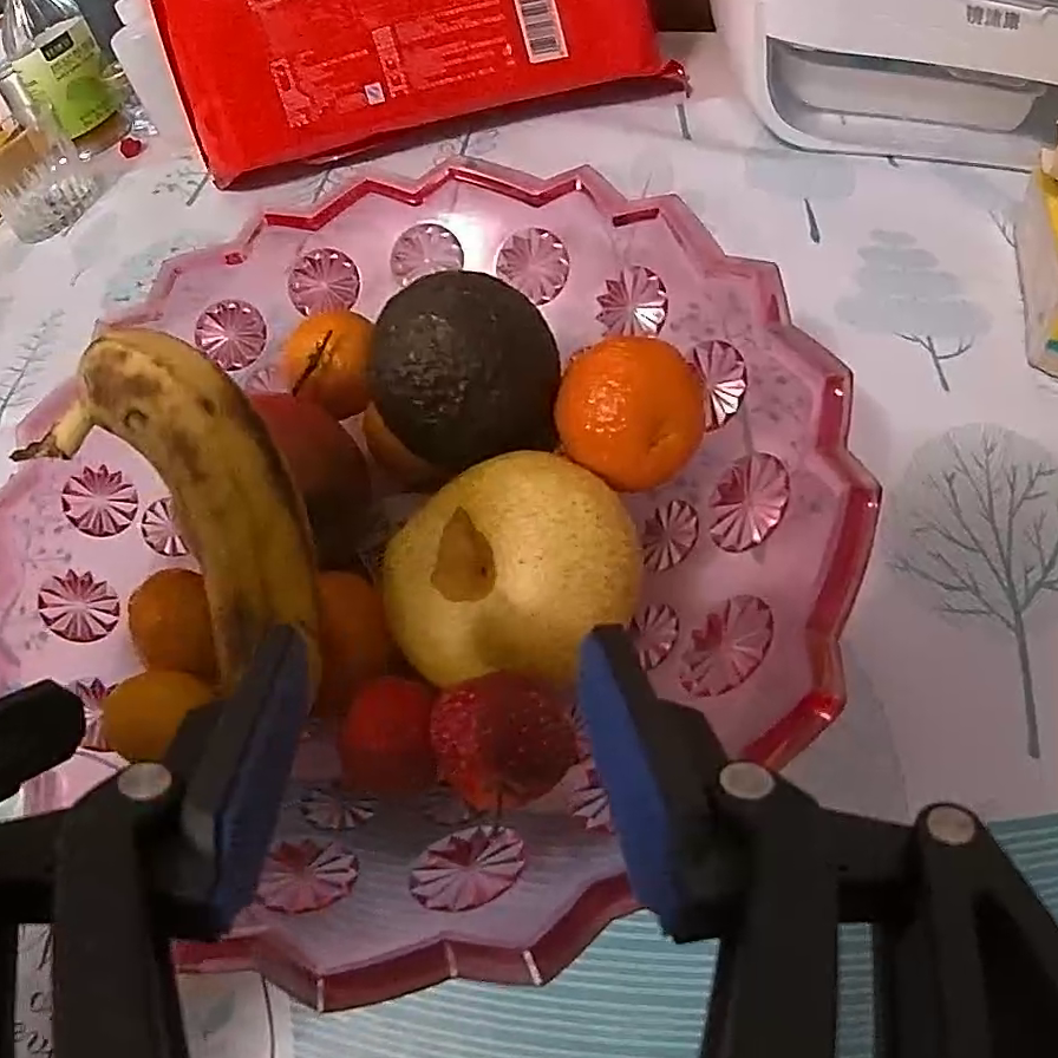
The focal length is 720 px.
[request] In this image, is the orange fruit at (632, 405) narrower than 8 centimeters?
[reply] yes
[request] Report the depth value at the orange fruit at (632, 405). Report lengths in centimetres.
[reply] about 19.2 centimeters
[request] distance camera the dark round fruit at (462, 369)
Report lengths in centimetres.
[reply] about 19.7 centimeters
